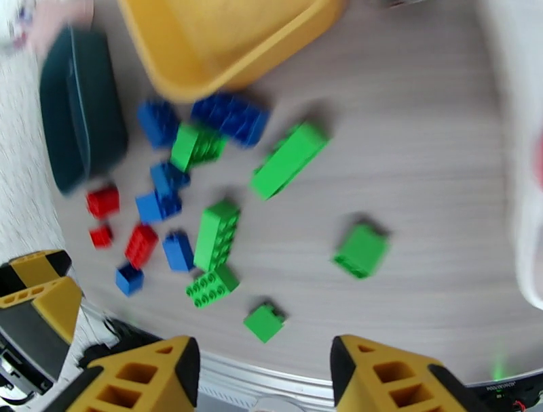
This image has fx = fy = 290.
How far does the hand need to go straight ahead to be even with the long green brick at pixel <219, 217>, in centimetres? 15.7 cm
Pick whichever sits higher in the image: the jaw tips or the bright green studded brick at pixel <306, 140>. The bright green studded brick at pixel <306, 140>
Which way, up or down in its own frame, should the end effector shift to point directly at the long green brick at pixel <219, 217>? Down
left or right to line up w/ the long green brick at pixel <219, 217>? Left
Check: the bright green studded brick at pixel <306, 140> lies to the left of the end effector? No
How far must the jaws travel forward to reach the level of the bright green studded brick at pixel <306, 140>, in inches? 5.1 in
